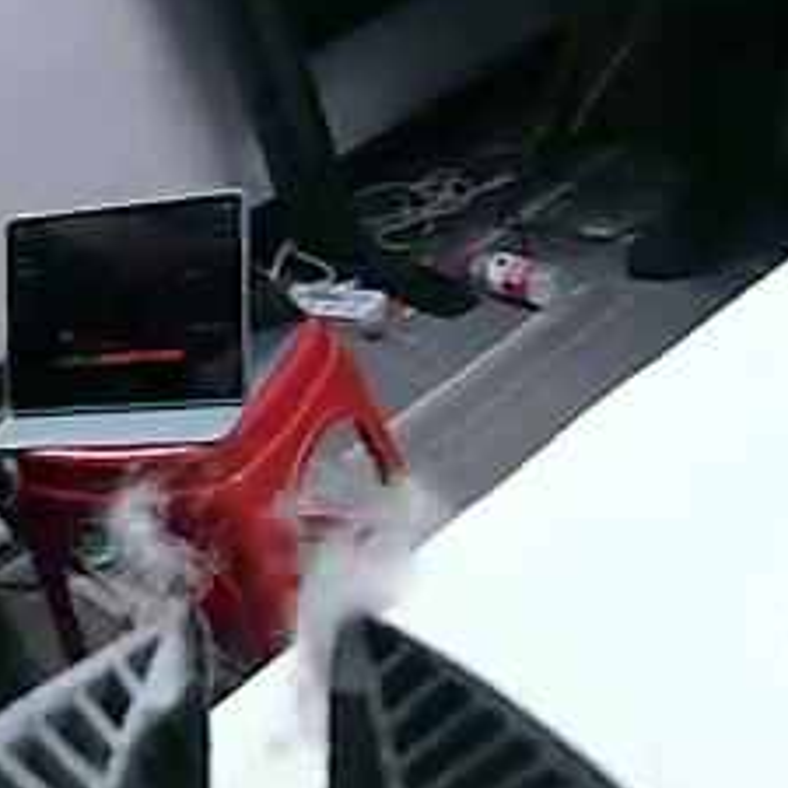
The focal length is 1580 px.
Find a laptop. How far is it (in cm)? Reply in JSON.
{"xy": [131, 295], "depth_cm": 140.3}
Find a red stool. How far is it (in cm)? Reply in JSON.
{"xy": [232, 488], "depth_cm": 133.5}
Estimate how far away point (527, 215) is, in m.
2.498
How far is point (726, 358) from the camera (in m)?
0.688
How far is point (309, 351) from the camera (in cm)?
144.2
